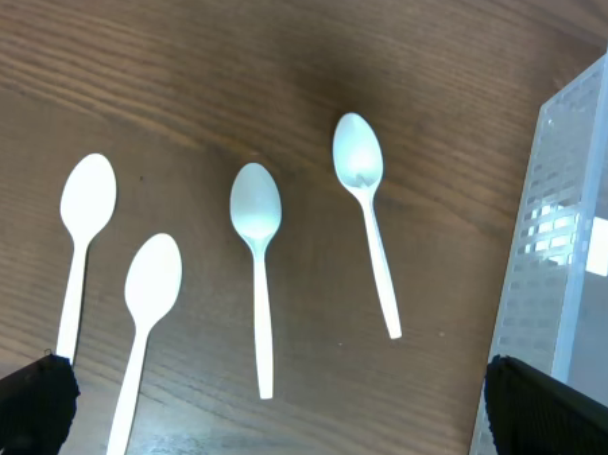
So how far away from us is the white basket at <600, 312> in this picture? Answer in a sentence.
In this image, the depth of the white basket is roughly 13 in.
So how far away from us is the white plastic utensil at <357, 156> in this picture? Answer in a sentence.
In this image, the depth of the white plastic utensil at <357, 156> is roughly 13 in.
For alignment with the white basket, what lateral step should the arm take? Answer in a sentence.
Lining my fingers up with the white basket takes a sideways move of 10 in to the right.
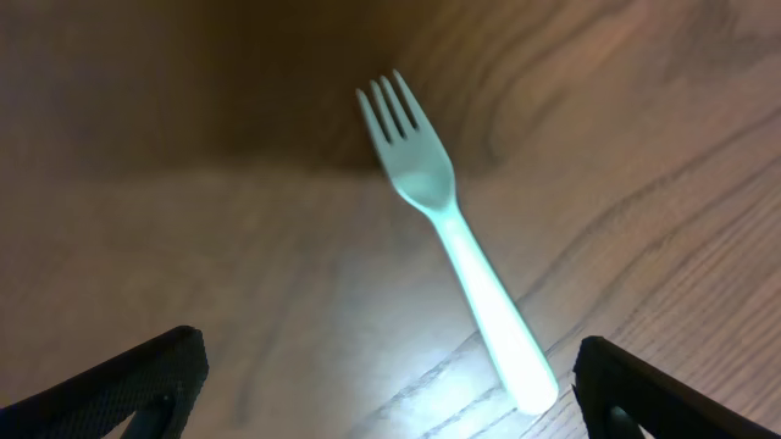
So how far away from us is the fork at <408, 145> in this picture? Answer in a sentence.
In this image, the depth of the fork is roughly 7 in.
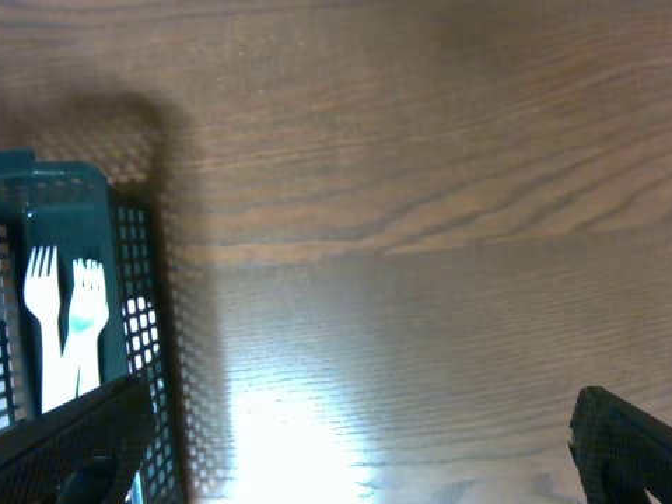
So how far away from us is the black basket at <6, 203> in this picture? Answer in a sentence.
In this image, the depth of the black basket is roughly 13 in.
